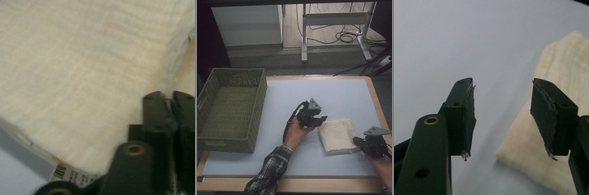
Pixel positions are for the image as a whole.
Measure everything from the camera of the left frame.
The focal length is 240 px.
Pixel column 188, row 109 — depth (cm)? -> 8.2
Find the depth of pixel column 193, row 133. Use cm. -> 7.0
How far is pixel column 115, row 173 away from pixel column 193, row 133 (cm)? -> 2.7
Please report the distance between the lens and pixel column 146, row 150. Use cm. -> 7.1
ok so pixel column 60, row 185 and pixel column 0, row 192, which one is further away from the camera in this shot -> pixel column 0, row 192
Give me the direct distance from pixel column 146, row 150 to pixel column 188, row 109. Use cm. -> 2.4
Next, the distance between pixel column 60, row 185 and pixel column 0, row 192. Use cm. -> 7.9
What's the depth of pixel column 115, row 173 in this frame (cm)? -> 6.4
